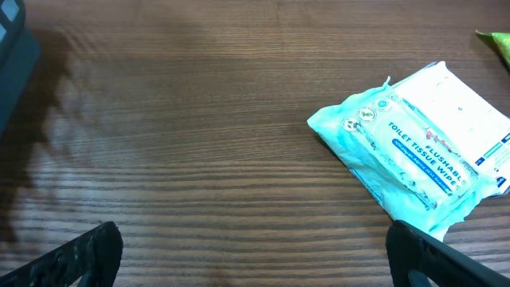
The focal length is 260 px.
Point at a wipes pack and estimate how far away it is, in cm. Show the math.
Position in the image: (427, 183)
Edge pixels: (354, 95), (463, 217)
Size in pixels = √((463 - 354)² + (217 - 95)²) = 164 px
Actual size ≈ 11.6 cm
Depth = focal length × actual size / size in pixels = 260 × 11.6 / 164 = 18.4 cm
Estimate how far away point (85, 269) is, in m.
0.07
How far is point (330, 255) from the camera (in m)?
0.18
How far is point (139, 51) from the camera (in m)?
0.27
